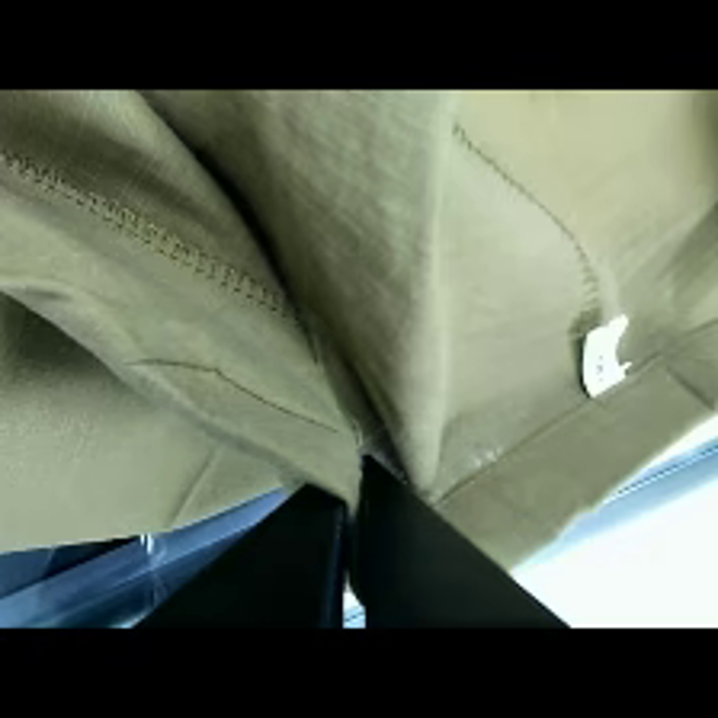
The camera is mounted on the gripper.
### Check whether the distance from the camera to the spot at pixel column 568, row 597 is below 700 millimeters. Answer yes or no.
Yes

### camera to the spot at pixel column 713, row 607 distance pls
Seen from the camera, the spot at pixel column 713, row 607 lies at a depth of 298 millimeters.

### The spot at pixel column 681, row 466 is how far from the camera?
From the viewpoint of this photo, the spot at pixel column 681, row 466 is 274 millimeters away.

